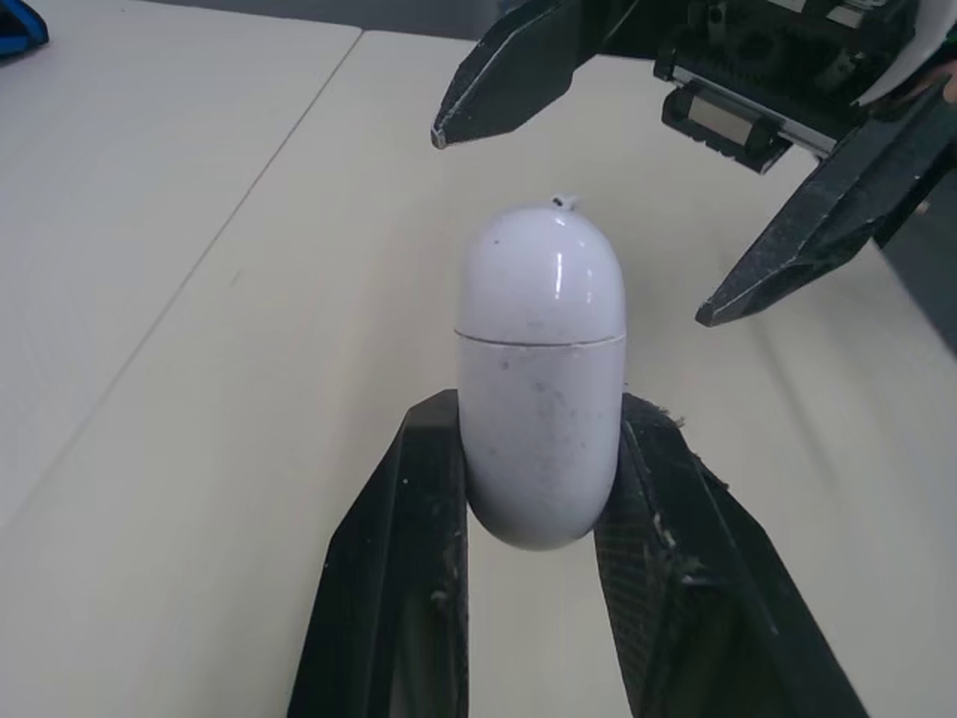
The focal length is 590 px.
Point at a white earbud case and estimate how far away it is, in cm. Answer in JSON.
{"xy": [539, 374], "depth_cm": 6.6}
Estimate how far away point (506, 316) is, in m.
0.067
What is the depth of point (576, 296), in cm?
6.7
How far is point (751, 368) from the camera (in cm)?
27.4
